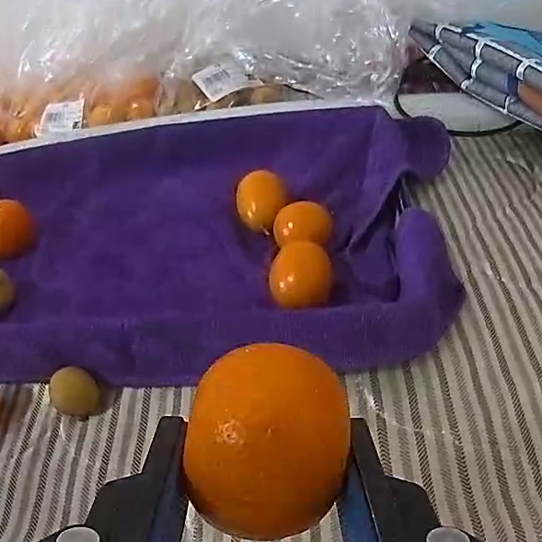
Prompt: Does a 2 centimetres opening suffice to grasp the orange at 269,412 across its width? Write 1 for yes and 0 for no.
Response: 0

Prompt: please estimate depth for the orange at 269,412
Response: approximately 9.9 centimetres

